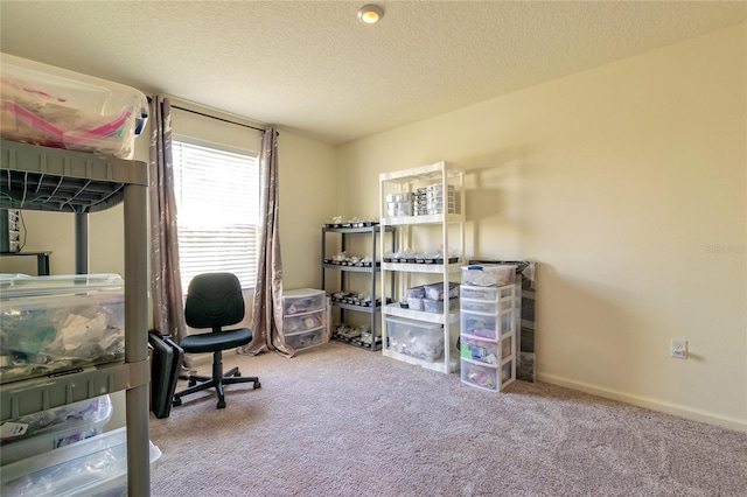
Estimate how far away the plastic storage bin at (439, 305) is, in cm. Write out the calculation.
Edge pixels: (423, 305), (459, 305)
Physical span ≈ 33.2 cm
Span in pixels = 459 - 423 = 36 px
Focal length ≈ 330 px
Depth = focal length · physical span / span in pixels = 330 · 33.2 / 36 = 304.3 cm
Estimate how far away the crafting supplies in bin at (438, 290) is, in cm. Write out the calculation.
Edge pixels: (424, 291), (459, 291)
Physical span ≈ 32.4 cm
Span in pixels = 459 - 424 = 35 px
Depth = focal length · physical span / span in pixels = 330 · 32.4 / 35 = 305.5 cm
